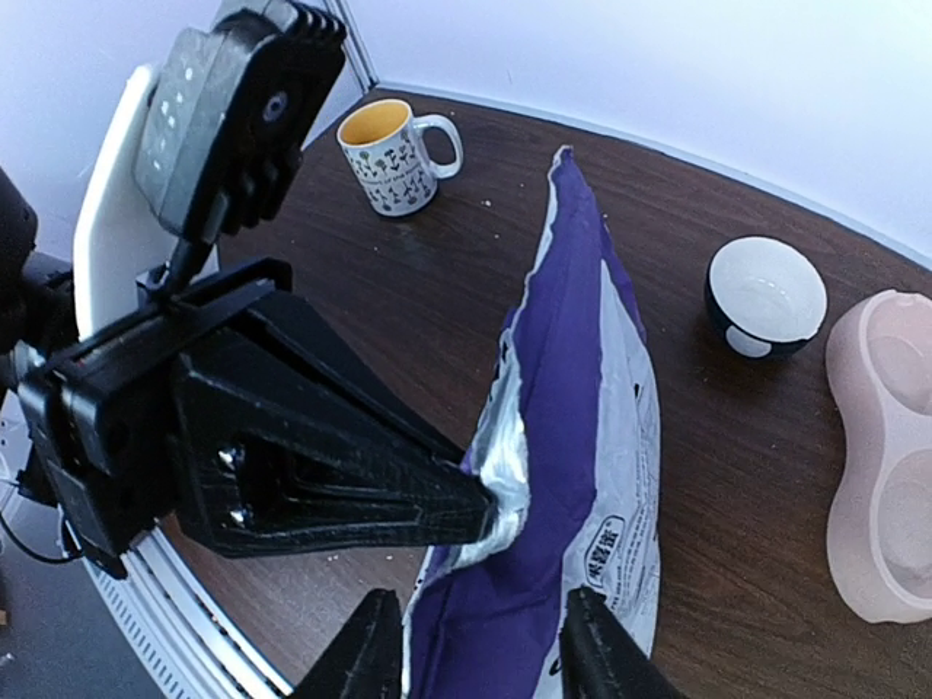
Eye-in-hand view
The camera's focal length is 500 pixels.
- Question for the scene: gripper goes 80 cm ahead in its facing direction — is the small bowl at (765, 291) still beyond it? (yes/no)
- no
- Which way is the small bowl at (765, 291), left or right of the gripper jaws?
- Right, that's it.
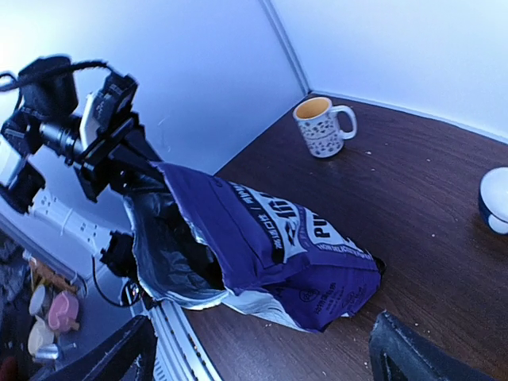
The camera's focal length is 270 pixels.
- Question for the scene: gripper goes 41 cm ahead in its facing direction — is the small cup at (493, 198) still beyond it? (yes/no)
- no
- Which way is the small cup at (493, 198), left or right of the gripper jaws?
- Right, that's it.
